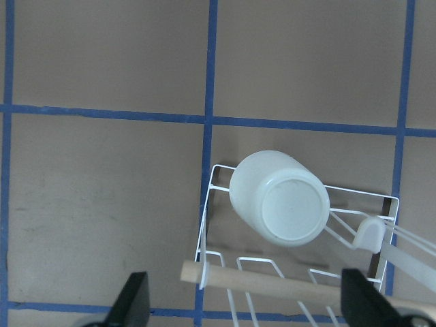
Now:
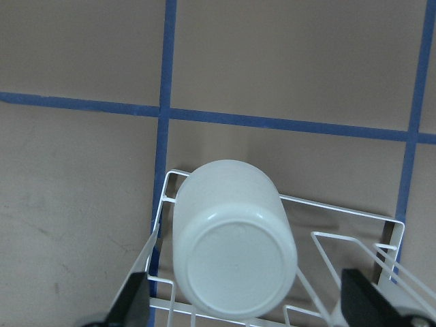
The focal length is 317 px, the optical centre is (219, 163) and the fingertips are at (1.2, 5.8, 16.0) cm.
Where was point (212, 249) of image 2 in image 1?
[276, 201]
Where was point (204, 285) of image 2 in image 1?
[272, 224]
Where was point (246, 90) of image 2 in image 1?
[272, 100]
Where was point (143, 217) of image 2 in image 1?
[193, 203]
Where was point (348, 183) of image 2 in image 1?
[353, 169]
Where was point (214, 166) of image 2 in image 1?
[259, 154]
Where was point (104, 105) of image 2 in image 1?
[162, 116]
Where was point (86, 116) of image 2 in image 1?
[147, 125]
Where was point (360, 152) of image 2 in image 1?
[361, 145]
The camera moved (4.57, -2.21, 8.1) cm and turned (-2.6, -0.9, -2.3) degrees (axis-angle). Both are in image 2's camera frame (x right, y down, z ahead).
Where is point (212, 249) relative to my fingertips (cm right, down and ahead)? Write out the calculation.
In image 1: (276, 201)
Lens distortion: small
Corrected for the turn = (276, 201) rotated by (2.6, 0.9, 2.3) degrees = (280, 189)
Shift in x = 280 - 212 = 68 px
Pixels from centre = 280 - 219 = 61 px
Depth = (focal length × move right - pixels from centre × move ahead) / shift = (317 × 4.57 - 61 × 8.1) / 68 = (1448.69 - 494.1) / 68 = 954.59 / 68 = 14.0 cm
Right of the camera = (x - centre x) × depth / focal length = (212 - 219) × 14.0 / 317 = -0.3 cm
Down from the camera = (y - centre y) × depth / focal length = (249 - 163) × 14.0 / 317 = 3.8 cm
Offset = (right, down, depth) - fingertips = (-0.3, 3.8, 14.0) - (1.2, 5.8, 16.0) = (-1.5, -2.0, -2.0) cm
Between the fingers? no
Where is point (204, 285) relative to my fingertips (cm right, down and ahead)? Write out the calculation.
In image 1: (272, 224)
Lens distortion: small
Corrected for the turn = (272, 224) rotated by (2.6, 0.9, 2.3) degrees = (275, 212)
Shift in y = 212 - 285 = -73 px
Pixels from centre = 212 - 163 = 49 px
Depth = (focal length × move down - pixels from centre × move ahead) / shift = (317 × (-2.21) - 49 × 8.1) / (-73) = (-700.57 - 396.9) / (-73) = -1097.47 / (-73) = 15.0 cm
Right of the camera = (x - centre x) × depth / focal length = (204 - 219) × 15.0 / 317 = -0.7 cm
Down from the camera = (y - centre y) × depth / focal length = (285 - 163) × 15.0 / 317 = 5.8 cm
Offset = (right, down, depth) - fingertips = (-0.7, 5.8, 15.0) - (1.2, 5.8, 16.0) = (-1.9, 0.0, -1.0) cm
Between the fingers? yes
